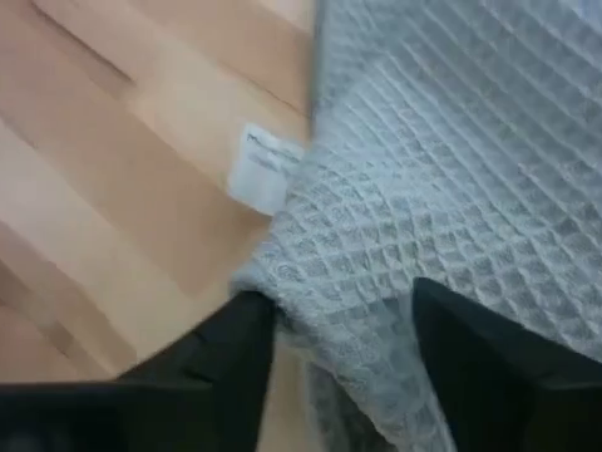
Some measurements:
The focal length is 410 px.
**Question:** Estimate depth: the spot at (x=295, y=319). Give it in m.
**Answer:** about 0.106 meters

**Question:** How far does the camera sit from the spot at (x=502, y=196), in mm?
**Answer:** about 145 millimeters

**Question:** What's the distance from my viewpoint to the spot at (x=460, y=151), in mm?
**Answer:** about 151 millimeters

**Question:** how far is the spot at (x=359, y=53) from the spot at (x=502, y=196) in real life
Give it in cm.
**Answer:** about 9.2 centimeters

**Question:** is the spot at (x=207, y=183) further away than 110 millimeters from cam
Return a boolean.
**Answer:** true

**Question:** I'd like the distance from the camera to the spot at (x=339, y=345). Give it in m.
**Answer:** about 0.107 meters

